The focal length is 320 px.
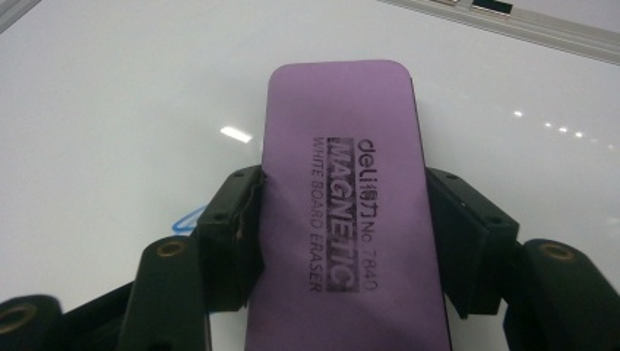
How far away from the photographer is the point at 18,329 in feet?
0.161

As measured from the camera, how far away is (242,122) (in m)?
0.142

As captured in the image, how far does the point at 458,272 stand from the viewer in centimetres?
7.4

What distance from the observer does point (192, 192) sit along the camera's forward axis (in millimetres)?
130

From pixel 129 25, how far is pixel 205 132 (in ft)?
0.291

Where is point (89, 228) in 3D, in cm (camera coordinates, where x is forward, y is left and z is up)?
(12.7, 8.8, -2.2)

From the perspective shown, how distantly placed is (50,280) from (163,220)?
46 millimetres

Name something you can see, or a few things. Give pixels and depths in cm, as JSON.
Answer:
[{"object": "purple eraser", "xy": [344, 212], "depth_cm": 8.3}]

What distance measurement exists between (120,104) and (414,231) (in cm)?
14.5

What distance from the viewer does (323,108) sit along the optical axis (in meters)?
0.093

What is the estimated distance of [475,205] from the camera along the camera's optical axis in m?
0.071

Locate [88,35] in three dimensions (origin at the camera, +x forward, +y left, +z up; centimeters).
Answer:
(17.3, 12.1, 7.6)

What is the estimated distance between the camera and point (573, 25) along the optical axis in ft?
0.496

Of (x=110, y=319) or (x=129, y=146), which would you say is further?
(x=129, y=146)

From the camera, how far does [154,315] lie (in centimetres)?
5.0

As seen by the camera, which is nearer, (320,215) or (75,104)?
(320,215)

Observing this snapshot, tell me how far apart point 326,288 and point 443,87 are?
0.109 m

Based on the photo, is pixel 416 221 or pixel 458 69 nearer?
pixel 416 221
